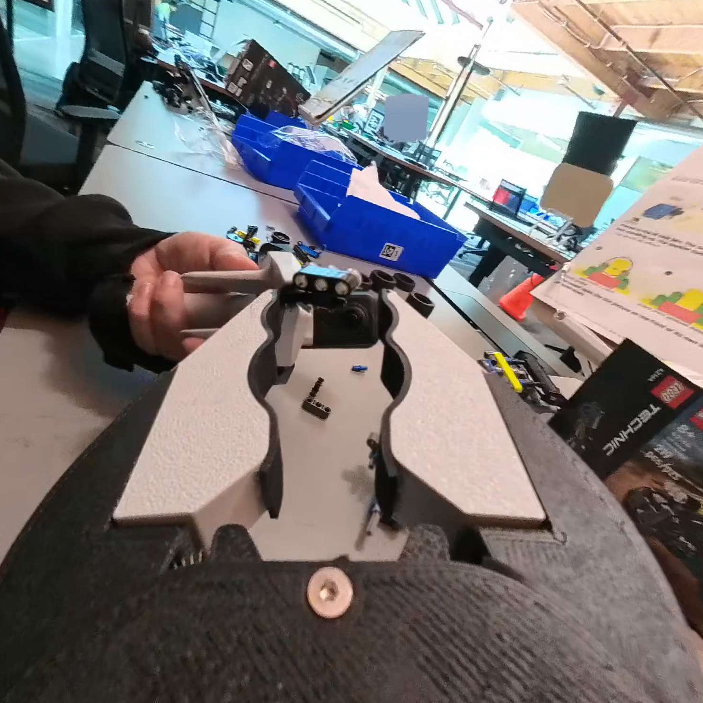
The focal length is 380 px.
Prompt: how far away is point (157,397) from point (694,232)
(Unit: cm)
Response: Estimated: 60.1 centimeters.

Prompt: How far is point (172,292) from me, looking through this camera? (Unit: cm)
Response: Somewhere near 21.4 centimeters.

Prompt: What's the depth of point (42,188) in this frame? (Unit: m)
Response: About 0.258 meters from the camera.

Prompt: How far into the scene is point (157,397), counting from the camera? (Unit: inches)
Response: Approximately 3.3 inches.

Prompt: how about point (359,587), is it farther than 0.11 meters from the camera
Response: no

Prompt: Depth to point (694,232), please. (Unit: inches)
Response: 18.2 inches, roughly.

